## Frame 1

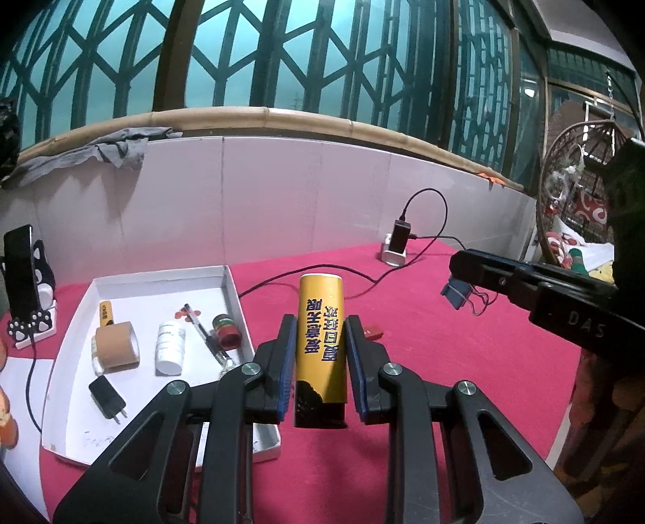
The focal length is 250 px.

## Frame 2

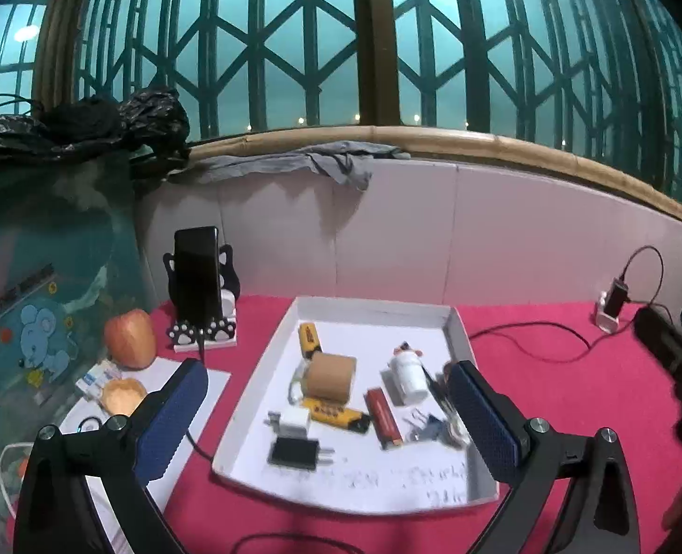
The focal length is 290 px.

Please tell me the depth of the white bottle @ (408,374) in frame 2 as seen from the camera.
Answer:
Around 31.0 centimetres.
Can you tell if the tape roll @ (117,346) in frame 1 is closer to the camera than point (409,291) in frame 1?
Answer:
yes
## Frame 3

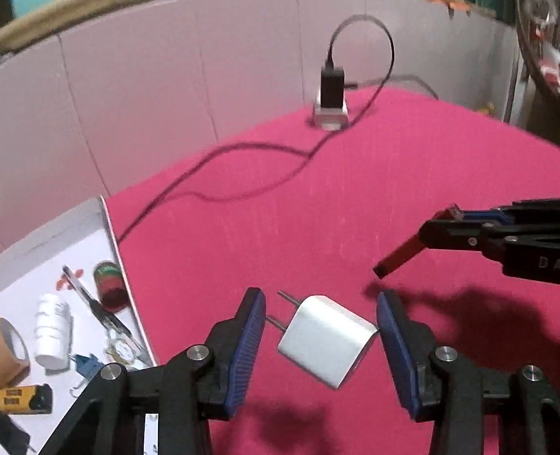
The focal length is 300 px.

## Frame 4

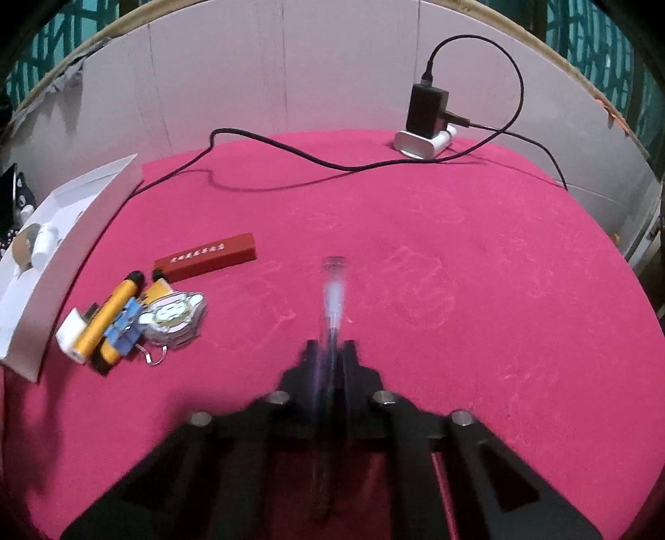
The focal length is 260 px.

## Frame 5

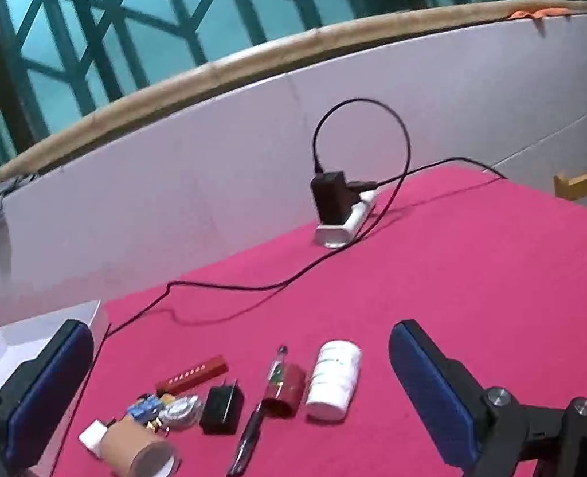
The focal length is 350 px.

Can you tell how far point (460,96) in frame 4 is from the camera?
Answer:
Around 30.5 centimetres.
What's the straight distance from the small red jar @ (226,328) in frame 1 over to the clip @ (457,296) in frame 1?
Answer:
Somewhere around 25.1 centimetres.
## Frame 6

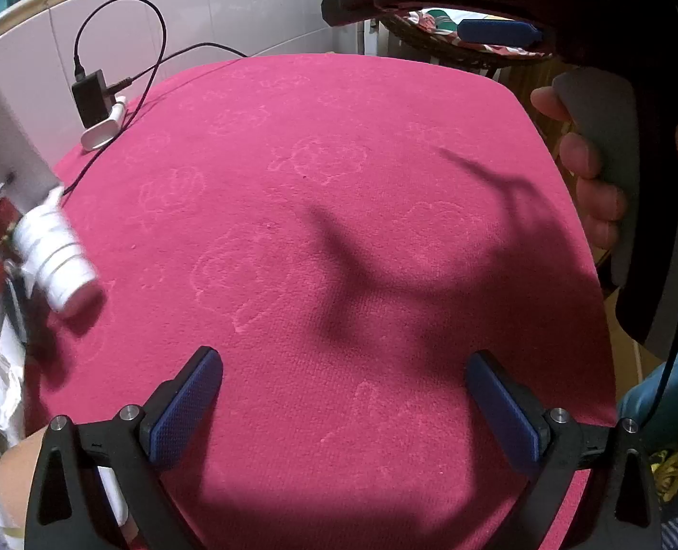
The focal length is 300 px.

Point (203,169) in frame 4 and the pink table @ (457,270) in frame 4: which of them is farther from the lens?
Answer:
The farther one is point (203,169) in frame 4.
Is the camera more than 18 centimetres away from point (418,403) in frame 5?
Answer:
no
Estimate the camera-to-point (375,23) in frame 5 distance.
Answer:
Roughly 55.8 centimetres.
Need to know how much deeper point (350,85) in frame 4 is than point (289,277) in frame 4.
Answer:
Depth difference is 13.0 centimetres.
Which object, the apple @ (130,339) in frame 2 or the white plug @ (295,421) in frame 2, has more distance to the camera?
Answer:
The farther one is the apple.
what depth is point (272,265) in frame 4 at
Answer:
Point (272,265) in frame 4 sits about 16.9 centimetres away.
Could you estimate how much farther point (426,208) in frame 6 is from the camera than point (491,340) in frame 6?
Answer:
4.8 centimetres.
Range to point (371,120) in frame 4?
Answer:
It's roughly 33.9 centimetres from the lens.
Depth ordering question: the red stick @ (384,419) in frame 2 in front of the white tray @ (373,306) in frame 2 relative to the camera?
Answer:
yes
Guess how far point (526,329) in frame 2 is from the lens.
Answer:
The depth is 43.1 centimetres.
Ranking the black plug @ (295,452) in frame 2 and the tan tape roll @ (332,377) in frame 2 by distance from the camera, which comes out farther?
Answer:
The tan tape roll is the more distant one.
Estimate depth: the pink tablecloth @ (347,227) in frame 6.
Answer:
I'd say 15.6 centimetres.
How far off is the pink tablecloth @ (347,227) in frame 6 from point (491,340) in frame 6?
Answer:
It comes to 9.2 centimetres.
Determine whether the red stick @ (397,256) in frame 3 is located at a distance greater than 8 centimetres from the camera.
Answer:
yes
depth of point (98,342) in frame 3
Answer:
The depth is 21.3 centimetres.
